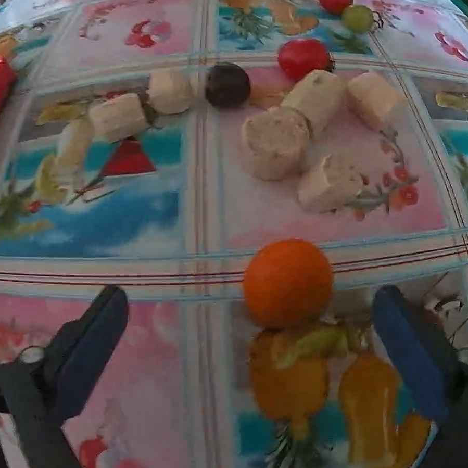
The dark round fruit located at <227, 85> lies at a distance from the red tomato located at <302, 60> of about 5.0 centimetres.
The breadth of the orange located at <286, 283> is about 3.5 centimetres.
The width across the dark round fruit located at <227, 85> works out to 2.6 centimetres.
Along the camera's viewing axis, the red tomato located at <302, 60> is 18.1 centimetres out.
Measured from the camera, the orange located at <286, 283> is 10.9 centimetres away.
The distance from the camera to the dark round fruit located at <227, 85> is 17.1 centimetres.
